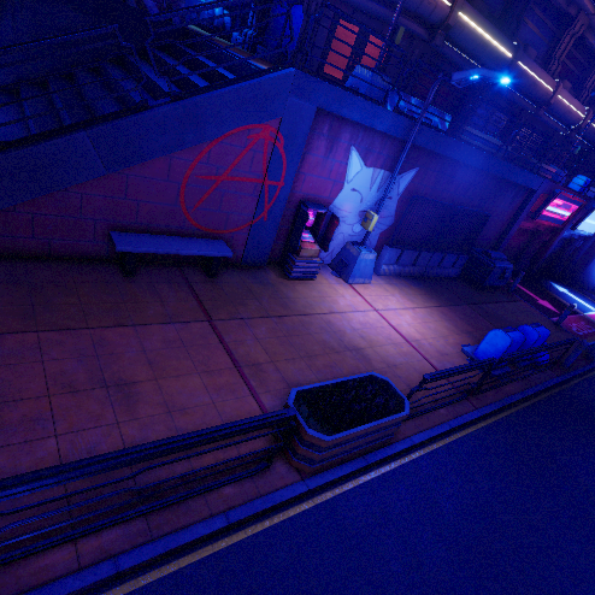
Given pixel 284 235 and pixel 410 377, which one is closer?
pixel 410 377

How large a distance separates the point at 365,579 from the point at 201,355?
4374mm

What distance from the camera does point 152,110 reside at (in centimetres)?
756

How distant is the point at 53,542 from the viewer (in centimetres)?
393

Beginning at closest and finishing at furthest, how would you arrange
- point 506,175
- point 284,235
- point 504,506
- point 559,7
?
point 504,506, point 284,235, point 506,175, point 559,7

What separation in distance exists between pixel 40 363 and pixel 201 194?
4737 mm

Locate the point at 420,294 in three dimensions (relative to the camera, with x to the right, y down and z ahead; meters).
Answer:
(4.32, -0.07, 13.17)

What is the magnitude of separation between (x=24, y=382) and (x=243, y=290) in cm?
485

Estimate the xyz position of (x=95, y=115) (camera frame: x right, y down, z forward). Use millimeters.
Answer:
(-4647, -4190, 9705)

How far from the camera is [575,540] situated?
630 centimetres

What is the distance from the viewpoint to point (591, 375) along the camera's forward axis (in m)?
12.8

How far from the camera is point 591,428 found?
9.77m

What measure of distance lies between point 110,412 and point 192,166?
5259 mm

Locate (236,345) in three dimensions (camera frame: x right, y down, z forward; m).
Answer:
(-1.17, 0.96, 7.63)

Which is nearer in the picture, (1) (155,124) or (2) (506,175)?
(1) (155,124)

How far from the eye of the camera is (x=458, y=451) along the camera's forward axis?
7329 millimetres

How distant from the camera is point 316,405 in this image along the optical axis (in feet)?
19.2

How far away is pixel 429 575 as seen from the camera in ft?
16.4

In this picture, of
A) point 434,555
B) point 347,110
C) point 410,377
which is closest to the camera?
point 434,555

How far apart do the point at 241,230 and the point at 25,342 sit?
17.3 ft

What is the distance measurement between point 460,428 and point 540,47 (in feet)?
73.0

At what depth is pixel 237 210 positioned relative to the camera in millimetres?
9580

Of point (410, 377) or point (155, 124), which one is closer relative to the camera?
point (155, 124)
